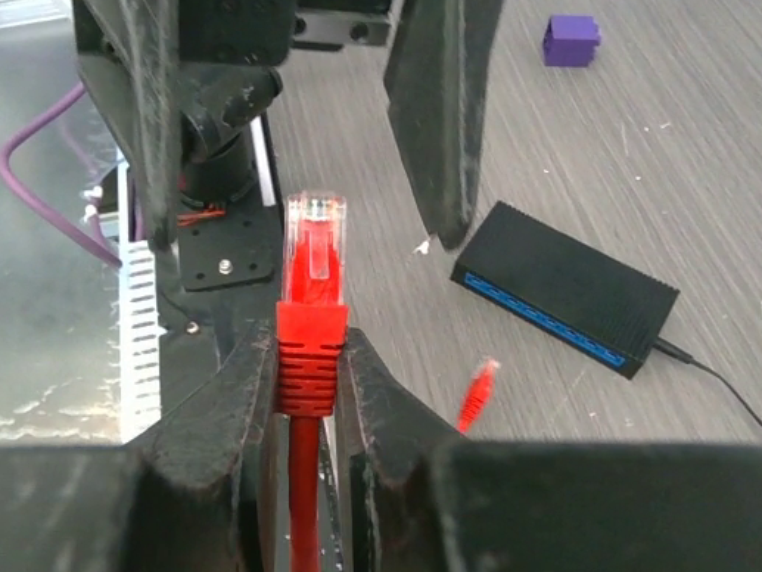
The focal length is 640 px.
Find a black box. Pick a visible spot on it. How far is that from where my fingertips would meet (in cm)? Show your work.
Where the fingertips would meet: at (309, 340), depth ≈ 14.9 cm
Black box: at (540, 273), depth ≈ 44.5 cm
Ahead = object depth − fingertip depth = 44.5 − 14.9 = 29.6 cm
Right of the fingertips ≈ 15.5 cm
Down from the fingertips ≈ -1.1 cm
Distance = √(ahead² + right² + down²) = √(29.6² + 15.5² + (-1.1)²) = 33.4 cm
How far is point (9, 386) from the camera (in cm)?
44.5
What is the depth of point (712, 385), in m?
0.423
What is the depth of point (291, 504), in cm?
12.7
